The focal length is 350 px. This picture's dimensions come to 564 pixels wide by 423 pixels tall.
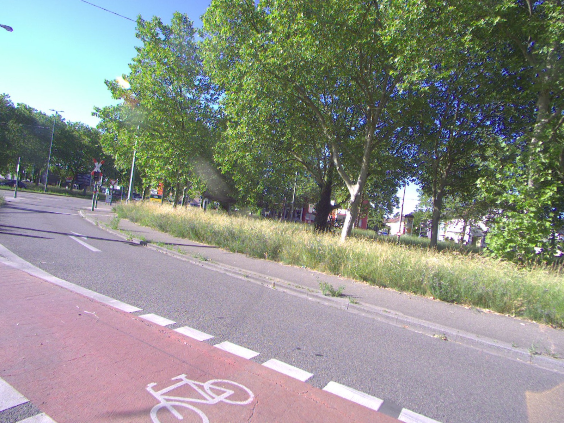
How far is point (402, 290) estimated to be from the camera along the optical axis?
860 centimetres

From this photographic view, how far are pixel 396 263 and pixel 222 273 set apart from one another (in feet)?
15.3

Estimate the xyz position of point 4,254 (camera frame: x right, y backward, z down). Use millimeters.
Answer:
(-6046, -7653, 913)

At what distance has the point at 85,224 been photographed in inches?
712

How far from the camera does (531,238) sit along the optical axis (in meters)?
11.6

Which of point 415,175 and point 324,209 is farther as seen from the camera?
point 415,175

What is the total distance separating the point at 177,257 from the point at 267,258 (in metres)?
2.86

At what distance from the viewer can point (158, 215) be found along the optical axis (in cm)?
1823

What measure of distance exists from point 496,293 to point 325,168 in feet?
87.6

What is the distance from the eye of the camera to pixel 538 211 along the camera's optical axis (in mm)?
11612

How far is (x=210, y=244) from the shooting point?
45.5 ft

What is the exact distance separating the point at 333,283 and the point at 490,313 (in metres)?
3.47

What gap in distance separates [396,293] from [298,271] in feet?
9.00

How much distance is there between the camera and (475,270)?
938 centimetres

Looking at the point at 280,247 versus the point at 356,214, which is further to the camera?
the point at 356,214

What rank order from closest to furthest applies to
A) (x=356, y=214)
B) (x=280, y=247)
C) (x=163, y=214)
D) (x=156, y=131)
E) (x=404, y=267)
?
(x=404, y=267) → (x=280, y=247) → (x=163, y=214) → (x=356, y=214) → (x=156, y=131)

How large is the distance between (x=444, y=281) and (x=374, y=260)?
217cm

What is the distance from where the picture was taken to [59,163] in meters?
81.0

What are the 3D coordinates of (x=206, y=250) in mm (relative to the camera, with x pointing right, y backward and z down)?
(-2661, -12286, 1341)

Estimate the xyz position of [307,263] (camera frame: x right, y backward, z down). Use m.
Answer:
(0.78, -10.58, 1.55)

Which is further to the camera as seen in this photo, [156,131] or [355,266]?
[156,131]

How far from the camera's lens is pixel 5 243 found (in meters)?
9.08

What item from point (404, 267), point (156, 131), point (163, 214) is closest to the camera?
point (404, 267)
